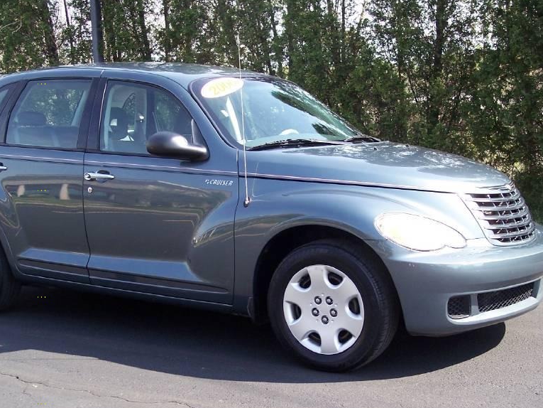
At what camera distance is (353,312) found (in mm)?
4212

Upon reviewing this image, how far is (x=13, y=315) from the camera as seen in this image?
5.93 m

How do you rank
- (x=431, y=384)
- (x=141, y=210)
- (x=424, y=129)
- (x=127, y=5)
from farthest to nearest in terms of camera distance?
(x=127, y=5) → (x=424, y=129) → (x=141, y=210) → (x=431, y=384)

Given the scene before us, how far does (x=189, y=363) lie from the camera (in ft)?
15.1

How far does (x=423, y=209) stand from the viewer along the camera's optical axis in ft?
13.5

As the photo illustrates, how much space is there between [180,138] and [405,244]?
1.60 m

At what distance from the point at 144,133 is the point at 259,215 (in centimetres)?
117

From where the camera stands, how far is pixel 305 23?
37.2ft

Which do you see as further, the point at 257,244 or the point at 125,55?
the point at 125,55

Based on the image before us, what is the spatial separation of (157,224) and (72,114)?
1220mm

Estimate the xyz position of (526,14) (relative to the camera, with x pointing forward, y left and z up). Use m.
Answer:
(9.55, -3.34, 2.48)

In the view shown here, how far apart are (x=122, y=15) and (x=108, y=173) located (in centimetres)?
907

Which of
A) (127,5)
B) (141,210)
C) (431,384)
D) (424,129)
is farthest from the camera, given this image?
(127,5)

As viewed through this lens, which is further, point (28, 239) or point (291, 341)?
point (28, 239)

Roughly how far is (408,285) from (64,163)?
2703 millimetres

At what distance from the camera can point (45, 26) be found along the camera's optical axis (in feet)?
47.0

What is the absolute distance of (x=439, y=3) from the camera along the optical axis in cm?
1029

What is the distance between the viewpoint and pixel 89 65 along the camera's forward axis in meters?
5.66

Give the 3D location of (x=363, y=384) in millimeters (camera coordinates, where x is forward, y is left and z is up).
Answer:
(4160, -528, -1039)

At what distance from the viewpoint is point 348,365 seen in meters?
4.25

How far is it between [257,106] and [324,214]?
1290mm

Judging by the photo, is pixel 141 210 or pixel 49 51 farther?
pixel 49 51

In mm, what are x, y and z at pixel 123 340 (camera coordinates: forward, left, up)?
(5161, 1068, -978)
